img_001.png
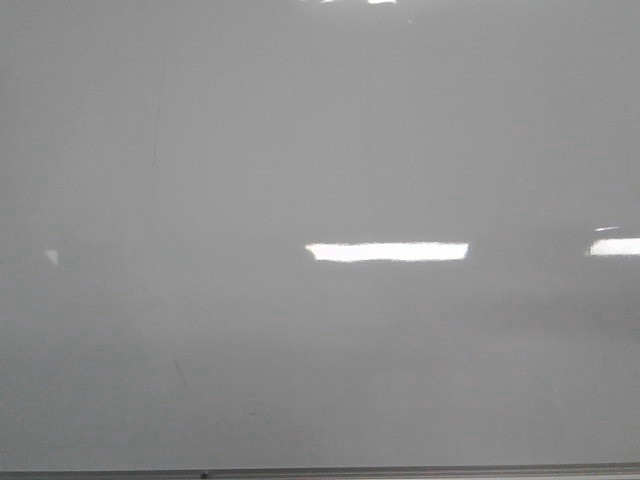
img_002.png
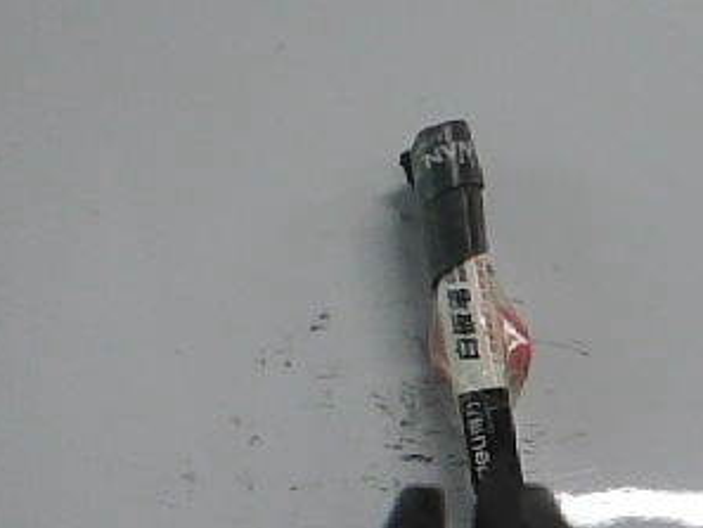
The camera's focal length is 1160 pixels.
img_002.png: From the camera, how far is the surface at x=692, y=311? 0.342 m
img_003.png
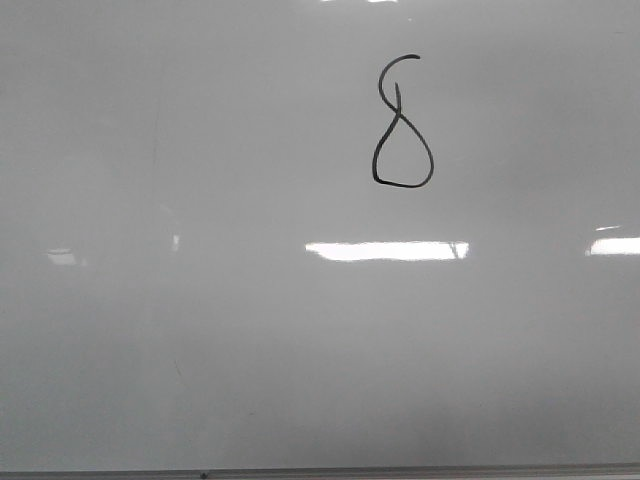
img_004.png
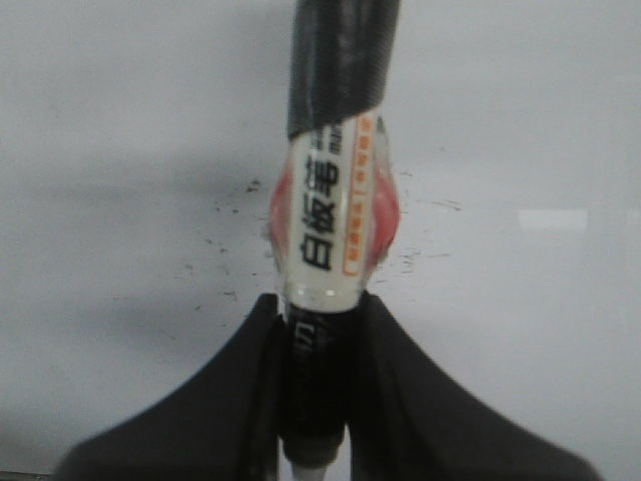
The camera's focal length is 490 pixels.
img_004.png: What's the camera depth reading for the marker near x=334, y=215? 0.095 m
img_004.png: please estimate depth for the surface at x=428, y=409 0.073 m
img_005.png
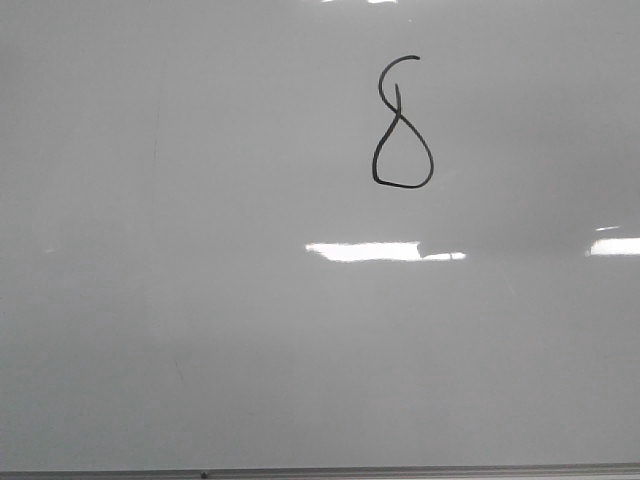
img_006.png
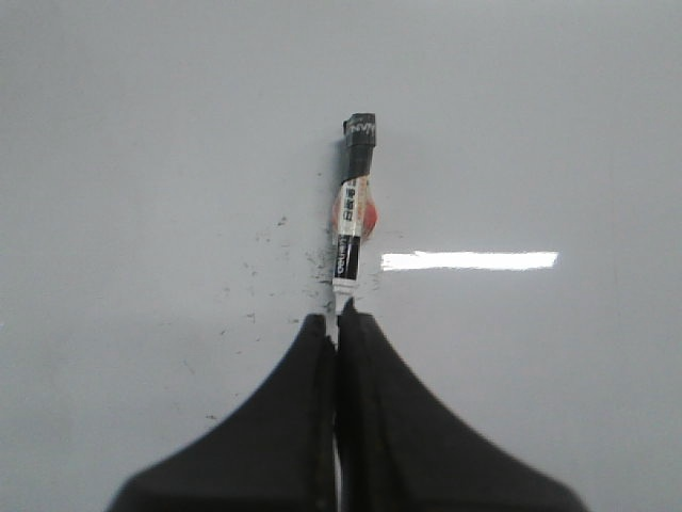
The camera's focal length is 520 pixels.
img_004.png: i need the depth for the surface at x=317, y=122 0.091 m
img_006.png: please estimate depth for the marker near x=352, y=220 0.324 m
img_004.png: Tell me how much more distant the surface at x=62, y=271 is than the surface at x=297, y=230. 0.138 m
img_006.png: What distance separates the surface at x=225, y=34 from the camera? 0.364 m
